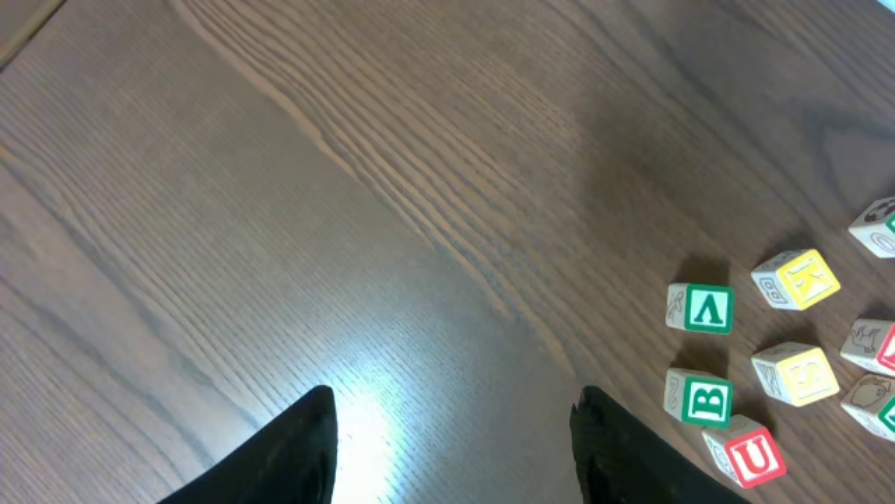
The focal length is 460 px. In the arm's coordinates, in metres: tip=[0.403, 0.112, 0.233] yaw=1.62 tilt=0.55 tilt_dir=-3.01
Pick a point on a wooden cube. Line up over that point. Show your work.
Wooden cube: at (697, 391)
Where the gripper would land: (466, 329)
Error right in the image ≈ 0.149 m
Error up in the image ≈ -0.035 m
Image right, in the arm's axes = (cos(yaw), sin(yaw)) = (cos(1.62), sin(1.62)) = (-0.049, 0.999)
Image up, in the arm's axes = (-sin(yaw), cos(yaw)) = (-0.999, -0.049)
Move = error right · image right + error up · image up = 0.149 · (-0.049, 0.999) + (-0.035) · (-0.999, -0.049) = (0.028, 0.151) m
Goal = tip + move = (0.403, 0.112) + (0.028, 0.151) = (0.431, 0.263) m
Distance to move = √(0.028² + 0.151²) = 0.154 m
Lined up before the move (within 0.02 m)? 0.154 ≥ 0.02, so no
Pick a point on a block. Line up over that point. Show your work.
Block: at (797, 377)
Where the gripper would land: (466, 329)
Error right in the image ≈ 0.211 m
Error up in the image ≈ -0.025 m
Image right, in the arm's axes = (cos(yaw), sin(yaw)) = (cos(1.62), sin(1.62)) = (-0.049, 0.999)
Image up, in the arm's axes = (-sin(yaw), cos(yaw)) = (-0.999, -0.049)
Move = error right · image right + error up · image up = 0.211 · (-0.049, 0.999) + (-0.025) · (-0.999, -0.049) = (0.015, 0.212) m
Goal = tip + move = (0.403, 0.112) + (0.015, 0.212) = (0.418, 0.324) m
Distance to move = √(0.015² + 0.212²) = 0.213 m
Lined up before the move (within 0.02 m)? 0.213 ≥ 0.02, so no
